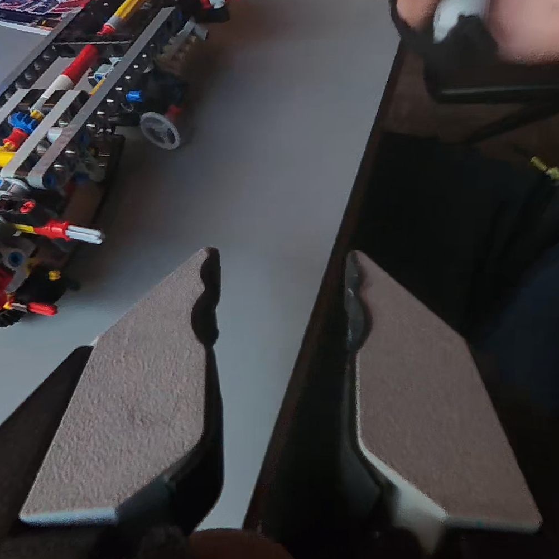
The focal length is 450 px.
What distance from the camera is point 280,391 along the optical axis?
7.23 inches

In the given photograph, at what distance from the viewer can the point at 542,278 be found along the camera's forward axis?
0.664 ft

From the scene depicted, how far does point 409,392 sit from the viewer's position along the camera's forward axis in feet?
0.267

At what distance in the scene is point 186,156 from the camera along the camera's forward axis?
254 millimetres

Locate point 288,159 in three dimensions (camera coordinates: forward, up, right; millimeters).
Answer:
(244, 64, 4)

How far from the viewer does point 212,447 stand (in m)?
0.073

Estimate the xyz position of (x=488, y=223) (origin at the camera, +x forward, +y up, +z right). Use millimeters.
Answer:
(311, 38, 145)

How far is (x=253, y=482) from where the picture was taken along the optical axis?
0.550 ft

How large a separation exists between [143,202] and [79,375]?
0.558ft

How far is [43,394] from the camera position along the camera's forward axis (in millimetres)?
82

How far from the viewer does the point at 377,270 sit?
4.70 inches

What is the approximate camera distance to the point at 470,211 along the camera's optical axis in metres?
0.318

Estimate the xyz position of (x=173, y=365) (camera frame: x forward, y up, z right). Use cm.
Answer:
(8.8, -1.7, -2.1)
